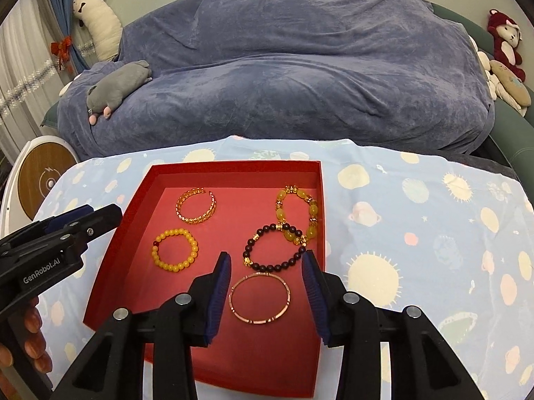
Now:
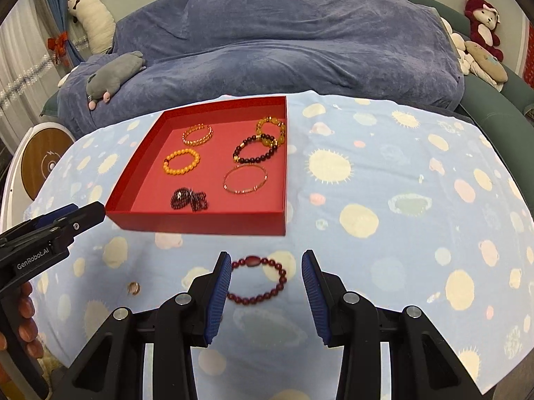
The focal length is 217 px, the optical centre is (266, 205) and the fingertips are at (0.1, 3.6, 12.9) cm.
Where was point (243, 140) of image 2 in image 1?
[257, 229]
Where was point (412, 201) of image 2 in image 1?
[458, 322]
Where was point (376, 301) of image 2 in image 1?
out of view
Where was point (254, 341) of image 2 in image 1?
out of view
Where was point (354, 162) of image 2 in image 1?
[404, 272]
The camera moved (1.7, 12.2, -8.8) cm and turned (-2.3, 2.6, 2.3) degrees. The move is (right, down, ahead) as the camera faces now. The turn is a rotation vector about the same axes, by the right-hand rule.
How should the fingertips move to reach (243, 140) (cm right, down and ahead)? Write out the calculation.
Same point in image 1: (257, 229)
Lens distortion: small
With the camera's turn undone = (257, 229) rotated by (2.3, -2.6, -2.3) degrees = (248, 221)
Shift in y = 221 − 140 = 81 px
Pixels from centre = 221 − 205 = 16 px
Depth = (focal length × move down − pixels from centre × move ahead) / shift = (217 × 12.2 − 16 × (-8.8)) / 81 = (2647.4 − (-140.8)) / 81 = 2788.2 / 81 = 34.4 cm
Right of the camera ≈ -3.8 cm
Down from the camera ≈ -10.7 cm
Offset = (right, down, depth) − fingertips = (-3.8, -10.7, 34.4) − (0.1, 3.6, 12.9) = (-3.9, -14.3, 21.5) cm
Would closing now pinch that exact spot? no
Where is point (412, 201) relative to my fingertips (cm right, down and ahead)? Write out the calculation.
Same point in image 1: (458, 322)
Lens distortion: too large to triangulate
Estimated depth ≈ 24.1 cm
Right of the camera ≈ 19.6 cm
Down from the camera ≈ -0.5 cm
Offset = (right, down, depth) − fingertips = (19.6, -0.5, 24.1) − (0.1, 3.6, 12.9) = (19.5, -4.1, 11.2) cm
Would closing now pinch that exact spot? no
